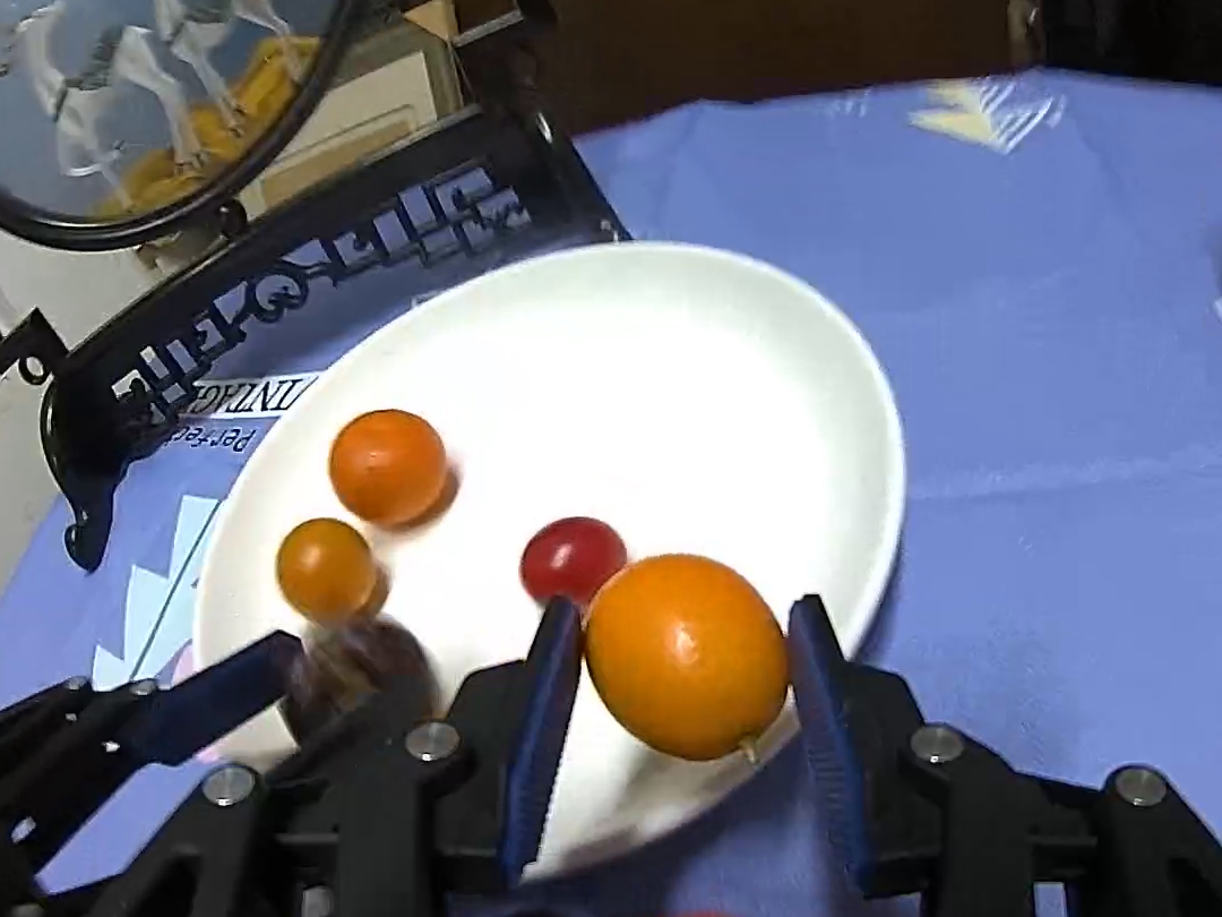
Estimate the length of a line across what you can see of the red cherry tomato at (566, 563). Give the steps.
Actual span: about 2.9 cm
Opposite edges: (535, 598), (604, 524)
Span in the image = sqrt((604 - 535)^2 + (598 - 524)^2) = 101 px
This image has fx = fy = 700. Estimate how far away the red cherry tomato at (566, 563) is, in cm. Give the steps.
Depth = focal length * actual span / span in the image = 700 * 2.9 / 101 = 20.1 cm
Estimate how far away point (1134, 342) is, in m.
0.229
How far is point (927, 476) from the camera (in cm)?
21.6
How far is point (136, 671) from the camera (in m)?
0.236
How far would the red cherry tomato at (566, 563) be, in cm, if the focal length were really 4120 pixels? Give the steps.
Depth = focal length * actual span / span in the image = 4120 * 2.9 / 101 = 118.3 cm
